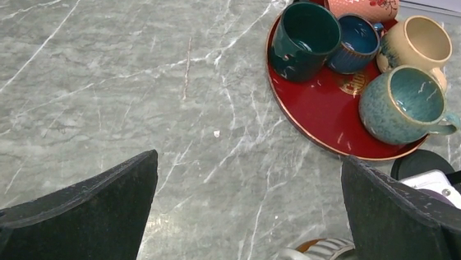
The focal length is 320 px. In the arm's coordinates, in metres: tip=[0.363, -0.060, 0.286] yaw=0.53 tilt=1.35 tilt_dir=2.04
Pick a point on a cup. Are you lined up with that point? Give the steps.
Cup: at (417, 104)
Going straight down, the gripper lands at: (198, 233)
Error right in the picture ≈ 0.299 m
Error up in the picture ≈ 0.189 m
Picture right, in the arm's axes = (cos(yaw), sin(yaw)) = (cos(0.53), sin(0.53)) = (0.863, 0.506)
Picture up, in the arm's axes = (-sin(yaw), cos(yaw)) = (-0.506, 0.863)
Move = error right × picture right + error up × picture up = 0.299 × (0.863, 0.506) + 0.189 × (-0.506, 0.863) = (0.162, 0.314) m
Goal = tip + move = (0.363, -0.060) + (0.162, 0.314) = (0.525, 0.254) m
Distance to move = √(0.162² + 0.314²) = 0.353 m
Lined up (within 0.02 m)? 0.353 ≥ 0.02, so no
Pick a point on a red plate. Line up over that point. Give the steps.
Red plate: at (320, 105)
Going straight down, the gripper lands at: (198, 233)
Error right in the picture ≈ 0.164 m
Error up in the picture ≈ 0.191 m
Picture right, in the arm's axes = (cos(yaw), sin(yaw)) = (cos(0.53), sin(0.53)) = (0.863, 0.506)
Picture up, in the arm's axes = (-sin(yaw), cos(yaw)) = (-0.506, 0.863)
Move = error right × picture right + error up × picture up = 0.164 × (0.863, 0.506) + 0.191 × (-0.506, 0.863) = (0.045, 0.248) m
Goal = tip + move = (0.363, -0.060) + (0.045, 0.248) = (0.408, 0.188) m
Distance to move = √(0.045² + 0.248²) = 0.252 m
Lined up to begin with (within 0.02 m)? 0.252 ≥ 0.02, so no
